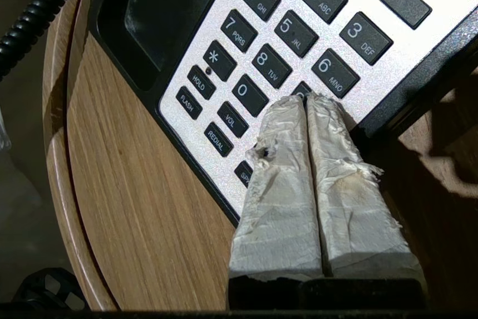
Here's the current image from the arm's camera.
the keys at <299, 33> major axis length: 0.6 inches
